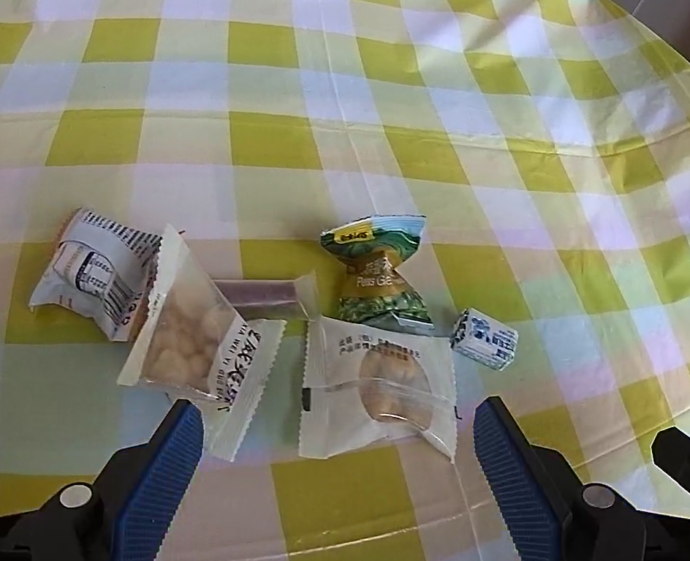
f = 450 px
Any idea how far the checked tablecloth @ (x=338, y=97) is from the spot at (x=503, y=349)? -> Approx. 21.9 cm.
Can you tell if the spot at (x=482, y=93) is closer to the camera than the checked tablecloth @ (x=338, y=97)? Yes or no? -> No.
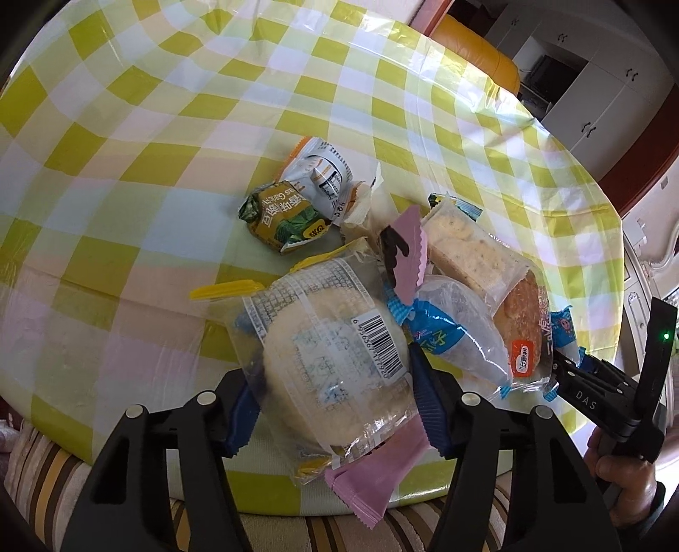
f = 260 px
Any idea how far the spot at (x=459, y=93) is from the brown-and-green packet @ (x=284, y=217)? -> Approx. 49.2 cm.
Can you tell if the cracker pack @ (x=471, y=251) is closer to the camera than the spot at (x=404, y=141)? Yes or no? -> Yes.
